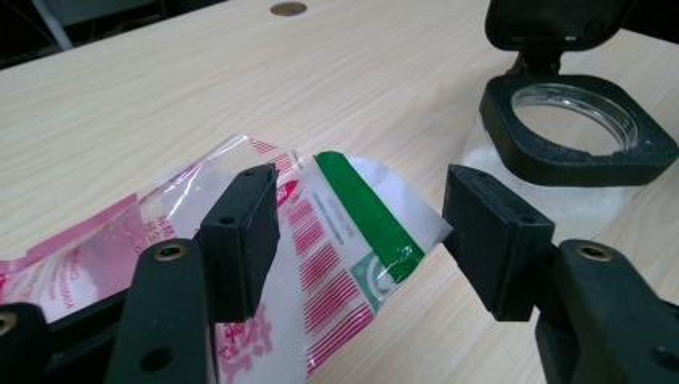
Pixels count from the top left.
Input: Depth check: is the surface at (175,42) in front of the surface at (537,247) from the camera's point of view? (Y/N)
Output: N
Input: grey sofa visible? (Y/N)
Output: N
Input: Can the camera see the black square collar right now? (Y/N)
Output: Y
